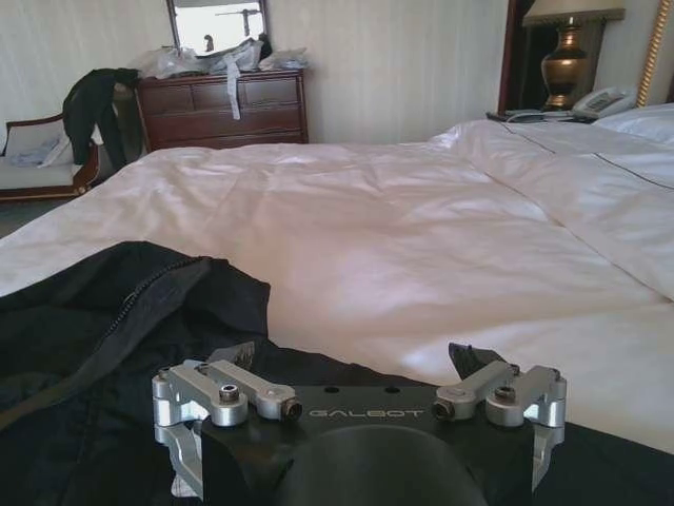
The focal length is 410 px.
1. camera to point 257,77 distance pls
Looks like 2.8 m.
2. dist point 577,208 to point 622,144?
Somewhere around 0.5 m.
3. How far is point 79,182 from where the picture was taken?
2.8 m, roughly.
